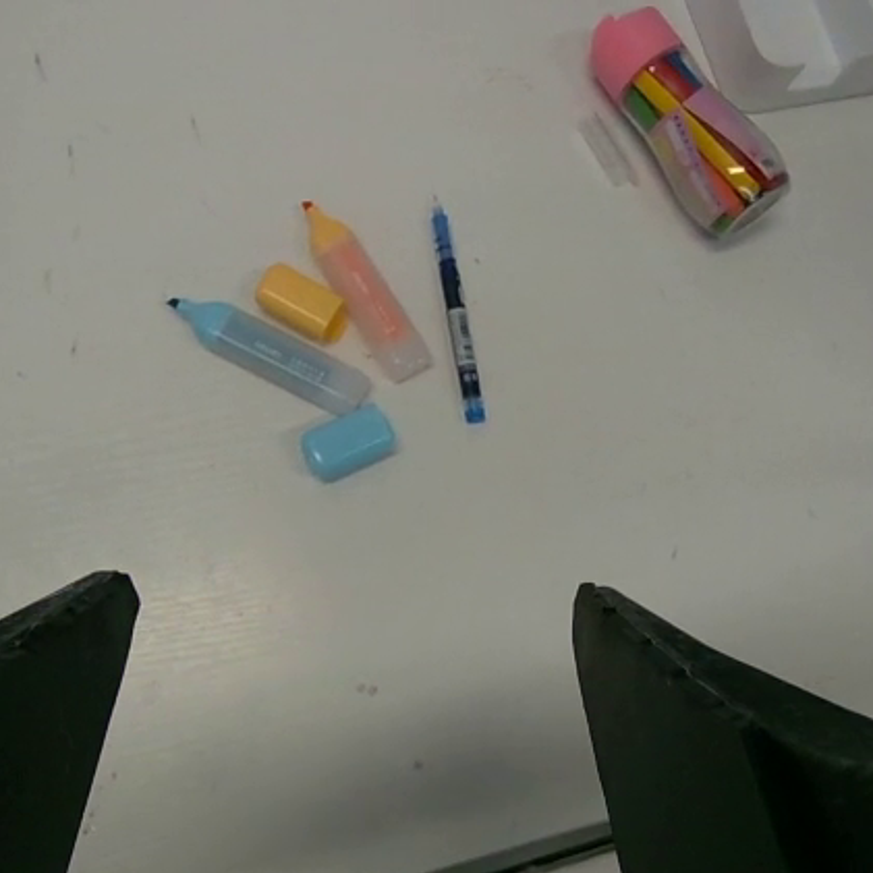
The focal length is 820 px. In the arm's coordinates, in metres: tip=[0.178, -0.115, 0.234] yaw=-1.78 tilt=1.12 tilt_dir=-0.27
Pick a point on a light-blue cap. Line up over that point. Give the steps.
Light-blue cap: at (343, 446)
Spot straight below the gripper: (304, 656)
Gap right in the picture ≈ 0.014 m
Gap up in the picture ≈ 0.094 m
Picture right, in the arm's axes = (cos(yaw), sin(yaw)) = (cos(-1.78), sin(-1.78)) = (-0.208, -0.978)
Picture up, in the arm's axes = (-sin(yaw), cos(yaw)) = (0.978, -0.208)
Move = gap right × picture right + gap up × picture up = 0.014 × (-0.208, -0.978) + 0.094 × (0.978, -0.208) = (0.089, -0.033) m
Target = tip + move = (0.178, -0.115) + (0.089, -0.033) = (0.267, -0.148) m
Length of the move = √(0.089² + (-0.033)²) = 0.095 m
Lined up before the move (within 0.02 m)? 0.095 ≥ 0.02, so no
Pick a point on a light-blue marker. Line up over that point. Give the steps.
Light-blue marker: at (227, 330)
Spot straight below the gripper: (304, 656)
Gap right in the picture ≈ -0.042 m
Gap up in the picture ≈ 0.150 m
Picture right, in the arm's axes = (cos(yaw), sin(yaw)) = (cos(-1.78), sin(-1.78)) = (-0.208, -0.978)
Picture up, in the arm's axes = (-sin(yaw), cos(yaw)) = (0.978, -0.208)
Move = gap right × picture right + gap up × picture up = -0.042 × (-0.208, -0.978) + 0.150 × (0.978, -0.208) = (0.155, 0.010) m
Target = tip + move = (0.178, -0.115) + (0.155, 0.010) = (0.333, -0.105) m
Length of the move = √(0.155² + 0.010²) = 0.155 m
Lined up before the move (within 0.02 m)? 0.155 ≥ 0.02, so no
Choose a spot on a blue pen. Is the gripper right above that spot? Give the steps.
Blue pen: at (457, 316)
Spot straight below the gripper: (304, 656)
Gap right in the picture ≈ 0.069 m
Gap up in the picture ≈ 0.166 m
Picture right, in the arm's axes = (cos(yaw), sin(yaw)) = (cos(-1.78), sin(-1.78)) = (-0.208, -0.978)
Picture up, in the arm's axes = (-sin(yaw), cos(yaw)) = (0.978, -0.208)
Move = gap right × picture right + gap up × picture up = 0.069 × (-0.208, -0.978) + 0.166 × (0.978, -0.208) = (0.148, -0.102) m
Target = tip + move = (0.178, -0.115) + (0.148, -0.102) = (0.326, -0.217) m
Length of the move = √(0.148² + (-0.102)²) = 0.180 m
Lined up (within 0.02 m)? 0.180 ≥ 0.02, so no
